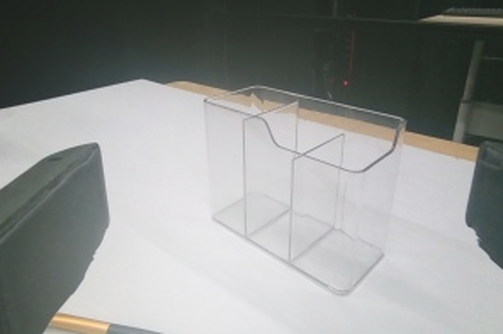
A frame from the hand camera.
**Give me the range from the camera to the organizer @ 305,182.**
8.6 inches

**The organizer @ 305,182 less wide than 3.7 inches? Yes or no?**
no

